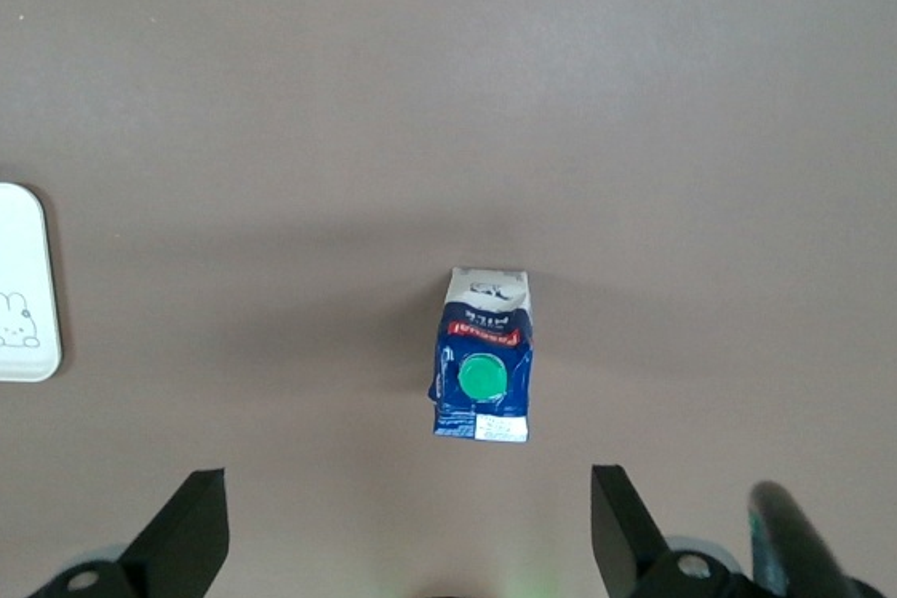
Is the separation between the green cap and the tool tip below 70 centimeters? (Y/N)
Y.

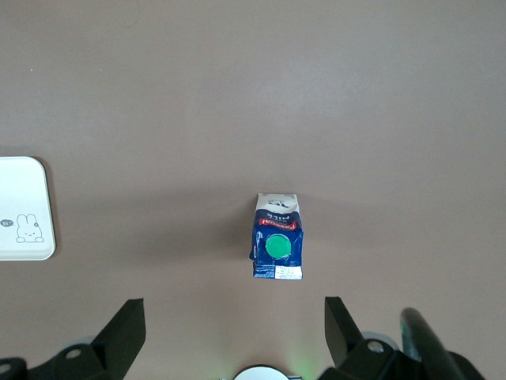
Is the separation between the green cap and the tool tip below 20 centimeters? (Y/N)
N.

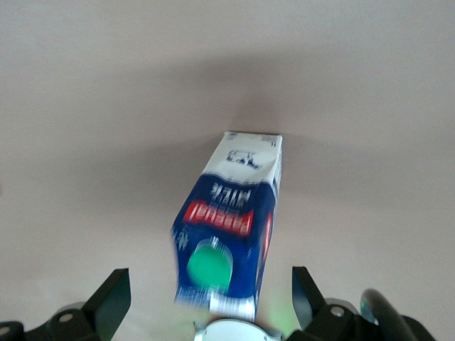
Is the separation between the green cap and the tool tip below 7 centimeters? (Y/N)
Y.

